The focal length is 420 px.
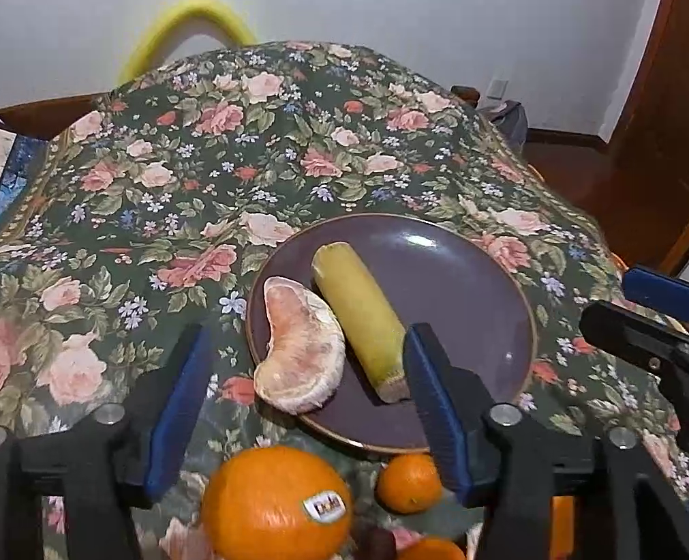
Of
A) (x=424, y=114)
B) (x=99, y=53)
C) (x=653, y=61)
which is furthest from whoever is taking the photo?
(x=653, y=61)

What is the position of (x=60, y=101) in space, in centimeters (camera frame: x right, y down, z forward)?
(-57.4, -34.7, 64.8)

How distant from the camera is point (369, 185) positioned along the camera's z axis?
1.428ft

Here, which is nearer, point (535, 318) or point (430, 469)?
point (430, 469)

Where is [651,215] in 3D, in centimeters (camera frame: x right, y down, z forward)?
(154.8, -25.7, 166.9)

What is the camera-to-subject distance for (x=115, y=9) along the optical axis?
39.01 inches

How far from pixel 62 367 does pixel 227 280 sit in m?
0.128

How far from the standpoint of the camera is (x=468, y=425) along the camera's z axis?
3.11 inches

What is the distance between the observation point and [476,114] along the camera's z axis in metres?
0.614

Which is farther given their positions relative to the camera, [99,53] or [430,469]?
[99,53]

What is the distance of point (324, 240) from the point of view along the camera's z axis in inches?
12.45

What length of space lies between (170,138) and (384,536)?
1.560 ft

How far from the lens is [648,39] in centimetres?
146.9

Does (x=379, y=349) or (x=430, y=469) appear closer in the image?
(x=430, y=469)

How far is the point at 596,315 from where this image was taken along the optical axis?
15.2cm

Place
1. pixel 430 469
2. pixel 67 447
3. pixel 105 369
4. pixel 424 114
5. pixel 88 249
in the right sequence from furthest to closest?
pixel 424 114 > pixel 88 249 > pixel 105 369 > pixel 430 469 > pixel 67 447

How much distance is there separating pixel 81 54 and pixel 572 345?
153.2 cm

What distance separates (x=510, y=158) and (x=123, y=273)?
1.751 ft

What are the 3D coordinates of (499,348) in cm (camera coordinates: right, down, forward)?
(10.5, 4.8, 26.9)

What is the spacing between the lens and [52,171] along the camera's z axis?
0.430m

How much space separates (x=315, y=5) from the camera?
1193 millimetres

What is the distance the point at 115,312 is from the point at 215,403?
0.318 feet

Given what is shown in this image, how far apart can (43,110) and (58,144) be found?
30.6cm
